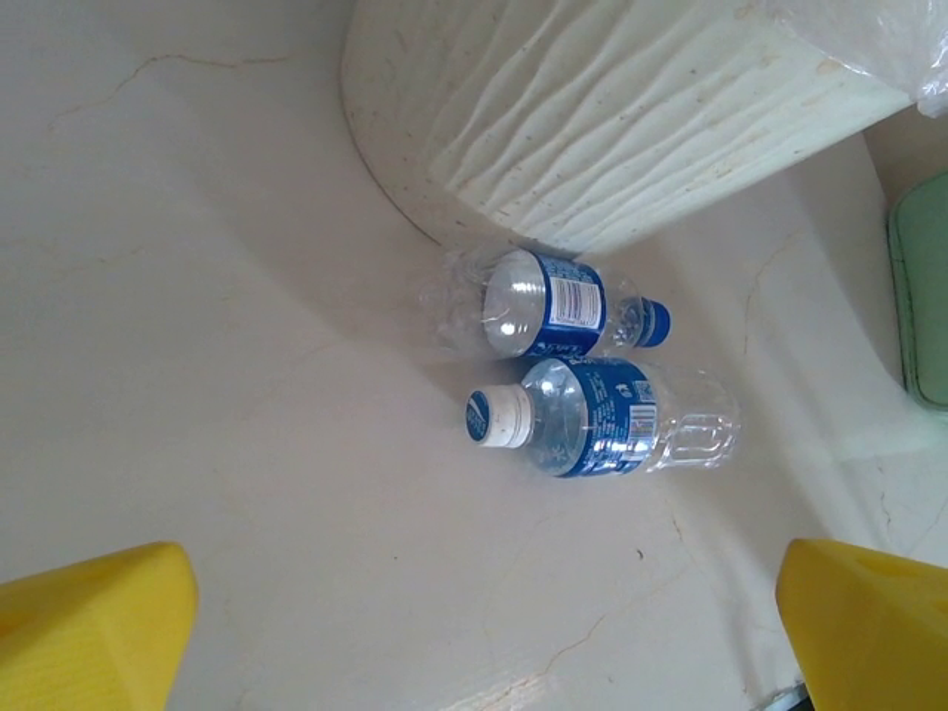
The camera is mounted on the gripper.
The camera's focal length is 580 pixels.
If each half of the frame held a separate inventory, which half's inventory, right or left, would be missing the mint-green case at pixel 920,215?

Left

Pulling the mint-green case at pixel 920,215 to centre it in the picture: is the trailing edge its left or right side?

Right

